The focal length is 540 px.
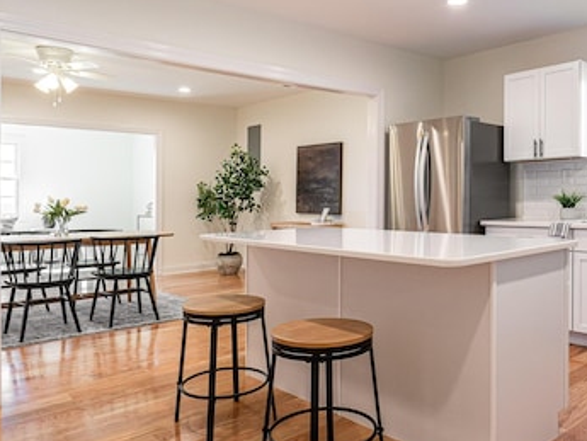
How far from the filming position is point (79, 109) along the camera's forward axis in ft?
25.1

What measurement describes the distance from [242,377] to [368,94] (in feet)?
8.91

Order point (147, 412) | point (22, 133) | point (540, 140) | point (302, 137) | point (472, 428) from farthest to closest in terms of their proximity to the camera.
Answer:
point (22, 133) → point (302, 137) → point (540, 140) → point (147, 412) → point (472, 428)

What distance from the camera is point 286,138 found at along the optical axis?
7.77 metres

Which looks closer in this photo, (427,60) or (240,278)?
(427,60)

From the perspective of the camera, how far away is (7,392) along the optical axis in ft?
11.2

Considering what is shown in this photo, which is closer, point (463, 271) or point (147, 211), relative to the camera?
point (463, 271)

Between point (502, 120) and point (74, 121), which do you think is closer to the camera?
point (502, 120)

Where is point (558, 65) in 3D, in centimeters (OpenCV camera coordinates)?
(215, -126, 410)

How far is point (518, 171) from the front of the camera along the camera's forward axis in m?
4.65

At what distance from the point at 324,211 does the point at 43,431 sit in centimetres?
415

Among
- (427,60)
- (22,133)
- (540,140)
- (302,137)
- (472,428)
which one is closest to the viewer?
(472,428)

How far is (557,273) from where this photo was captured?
226 centimetres

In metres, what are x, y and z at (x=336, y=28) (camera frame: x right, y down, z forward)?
(0.37, -1.60, 4.48)

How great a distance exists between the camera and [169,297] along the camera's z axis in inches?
248

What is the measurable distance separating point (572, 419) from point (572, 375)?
0.75 metres

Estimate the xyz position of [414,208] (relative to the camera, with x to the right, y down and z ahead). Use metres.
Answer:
(1.07, -0.11, 4.64)

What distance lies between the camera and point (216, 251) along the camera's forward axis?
344 inches

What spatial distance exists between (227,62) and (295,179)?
12.1 ft

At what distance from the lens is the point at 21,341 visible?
451 cm

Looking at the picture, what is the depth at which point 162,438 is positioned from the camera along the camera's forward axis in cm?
260

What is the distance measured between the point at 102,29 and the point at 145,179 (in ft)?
23.3

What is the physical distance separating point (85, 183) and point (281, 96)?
445 cm
